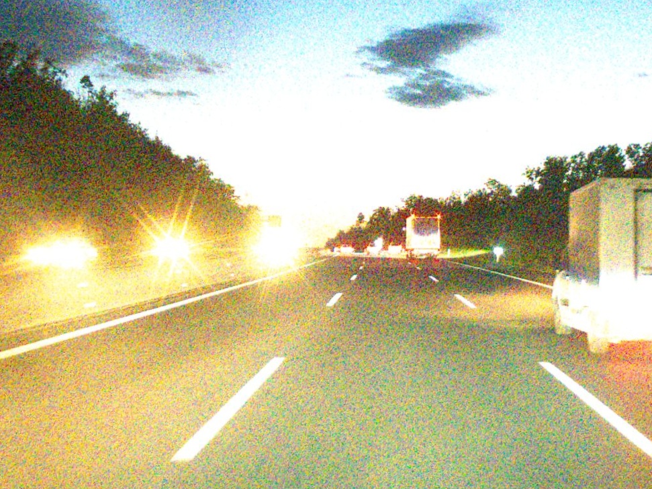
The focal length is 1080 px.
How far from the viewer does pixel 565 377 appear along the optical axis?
1204cm

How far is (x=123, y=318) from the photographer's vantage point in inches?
828

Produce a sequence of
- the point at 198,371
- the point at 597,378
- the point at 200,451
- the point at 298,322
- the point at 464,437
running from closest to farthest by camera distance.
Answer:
the point at 200,451, the point at 464,437, the point at 597,378, the point at 198,371, the point at 298,322

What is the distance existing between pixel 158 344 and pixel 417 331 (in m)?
4.69

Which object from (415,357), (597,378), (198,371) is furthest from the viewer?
(415,357)

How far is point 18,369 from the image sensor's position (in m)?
12.8

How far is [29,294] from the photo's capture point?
19.8m

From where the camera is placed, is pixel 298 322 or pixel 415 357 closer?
pixel 415 357

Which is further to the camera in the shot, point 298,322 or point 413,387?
point 298,322

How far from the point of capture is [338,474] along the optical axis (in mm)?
7098

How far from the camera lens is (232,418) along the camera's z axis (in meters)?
9.51

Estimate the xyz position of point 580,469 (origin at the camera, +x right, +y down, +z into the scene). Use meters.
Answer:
(1.73, 1.46, 7.26)

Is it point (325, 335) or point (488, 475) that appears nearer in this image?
point (488, 475)

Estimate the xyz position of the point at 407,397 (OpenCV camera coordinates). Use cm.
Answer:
(80, 144, 1070)

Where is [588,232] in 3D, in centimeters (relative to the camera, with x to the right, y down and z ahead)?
(379, -17, 1541)

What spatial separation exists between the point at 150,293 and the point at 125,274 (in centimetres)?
194

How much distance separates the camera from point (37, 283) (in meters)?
20.2

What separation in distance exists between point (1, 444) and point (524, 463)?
3.87 metres

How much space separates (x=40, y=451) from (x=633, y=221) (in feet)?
26.1

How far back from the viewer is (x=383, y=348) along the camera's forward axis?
50.5 ft

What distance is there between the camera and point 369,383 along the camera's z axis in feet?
38.2

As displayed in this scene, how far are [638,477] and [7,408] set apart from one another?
5827 mm

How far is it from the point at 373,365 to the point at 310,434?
4.78 m
